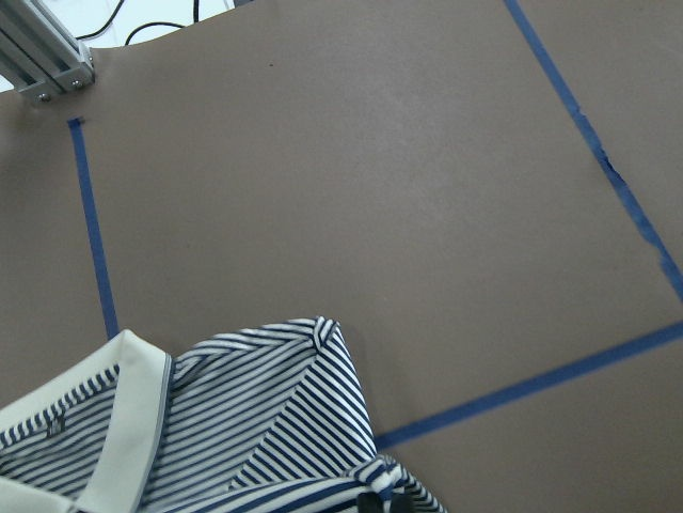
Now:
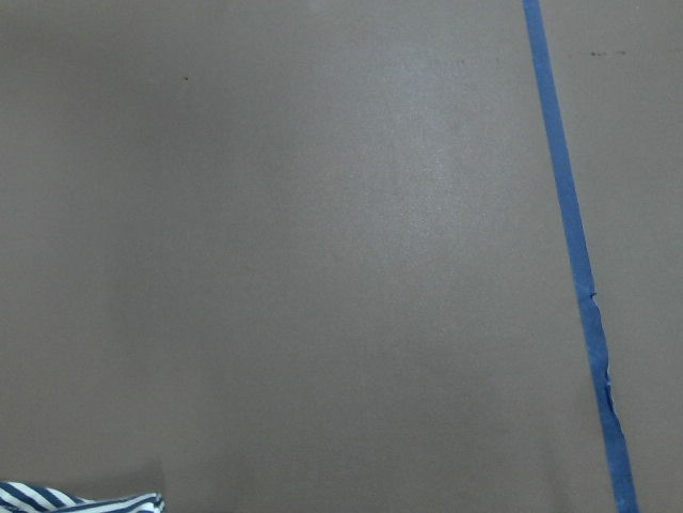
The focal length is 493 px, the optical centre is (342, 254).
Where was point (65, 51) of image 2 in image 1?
[181, 72]
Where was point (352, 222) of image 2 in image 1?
[411, 115]
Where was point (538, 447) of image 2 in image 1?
[574, 204]
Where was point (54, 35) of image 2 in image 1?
[169, 65]
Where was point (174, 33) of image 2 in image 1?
[249, 39]
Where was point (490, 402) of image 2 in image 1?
[536, 189]
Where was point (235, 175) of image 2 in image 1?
[325, 112]
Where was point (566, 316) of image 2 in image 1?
[566, 127]
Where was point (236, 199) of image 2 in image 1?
[331, 125]
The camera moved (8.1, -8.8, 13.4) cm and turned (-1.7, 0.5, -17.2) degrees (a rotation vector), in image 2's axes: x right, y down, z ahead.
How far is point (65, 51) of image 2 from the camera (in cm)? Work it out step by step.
In image 1: (181, 72)
Lens distortion: small
Without the rotation = (181, 72) rotated by (1.7, -0.5, 17.2) degrees = (238, 14)
Disparity in x = 238 - 65 = 173 px
Pixels from centre = 238 - 342 = -104 px
Depth = (focal length * move right - pixels from centre * move ahead) / disparity = (493 * 8.1 - (-104) * 13.4) / 173 = (3993.3 - (-1393.6)) / 173 = 5386.9 / 173 = 31.1 cm
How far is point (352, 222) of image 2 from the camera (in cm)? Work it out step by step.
In image 1: (411, 115)
Lens distortion: small
Without the rotation = (411, 115) rotated by (1.7, -0.5, 17.2) degrees = (448, 126)
Disparity in x = 448 - 352 = 96 px
Pixels from centre = 448 - 342 = 106 px
Depth = (focal length * move right - pixels from centre * move ahead) / disparity = (493 * 8.1 - 106 * 13.4) / 96 = (3993.3 - 1420.4) / 96 = 2572.9 / 96 = 26.8 cm
